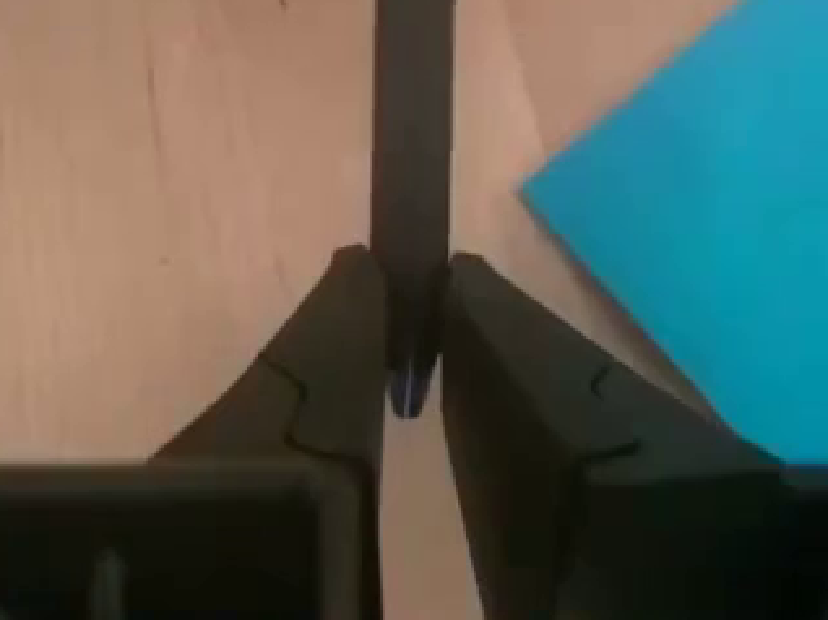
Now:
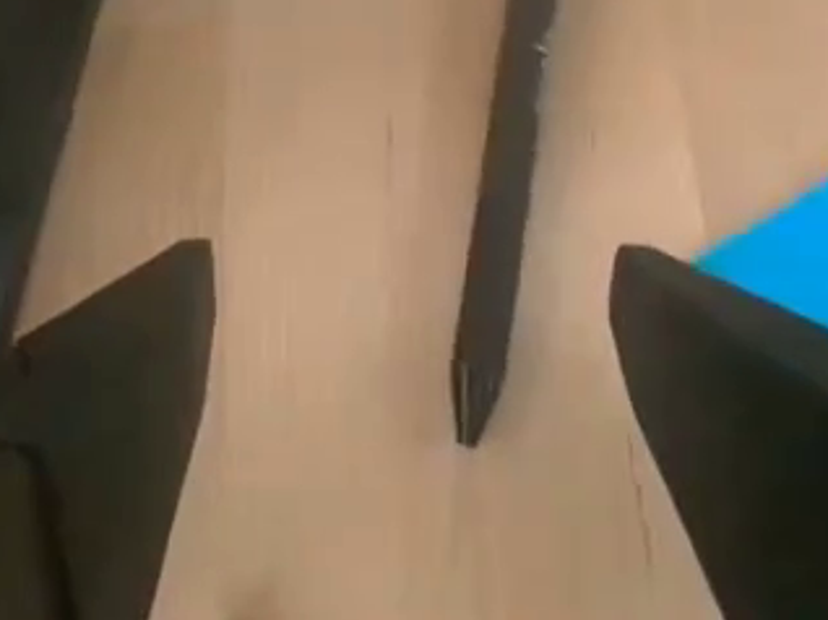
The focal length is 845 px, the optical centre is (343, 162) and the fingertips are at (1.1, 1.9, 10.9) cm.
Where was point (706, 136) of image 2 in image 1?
[534, 33]
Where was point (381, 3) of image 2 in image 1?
out of view
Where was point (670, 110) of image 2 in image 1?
[490, 11]
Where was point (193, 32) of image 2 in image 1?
out of view
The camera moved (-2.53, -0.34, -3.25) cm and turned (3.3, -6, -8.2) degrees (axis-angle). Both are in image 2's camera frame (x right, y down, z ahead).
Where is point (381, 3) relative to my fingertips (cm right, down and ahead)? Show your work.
In image 1: out of view, so can't triangulate
Depth: about 18.7 cm
Right of the camera = (x - centre x) * depth / focal length = (381 - 343) * 18.7 / 845 = 0.8 cm
Down from the camera = (y - centre y) * depth / focal length = (3 - 162) * 18.7 / 845 = -3.5 cm
From the fingertips = (right, down, depth) - fingertips = (0.8, -3.5, 18.7) - (1.1, 1.9, 10.9) = (-0.3, -5.4, 7.8) cm
Is that point where the fingertips would close? no
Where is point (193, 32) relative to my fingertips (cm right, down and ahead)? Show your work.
In image 1: out of view, so can't triangulate
Depth: about 19.6 cm
Right of the camera = (x - centre x) * depth / focal length = (193 - 343) * 19.6 / 845 = -3.5 cm
Down from the camera = (y - centre y) * depth / focal length = (32 - 162) * 19.6 / 845 = -3.0 cm
From the fingertips = (right, down, depth) - fingertips = (-3.5, -3.0, 19.6) - (1.1, 1.9, 10.9) = (-4.6, -4.9, 8.7) cm
Is that point where the fingertips would close? no
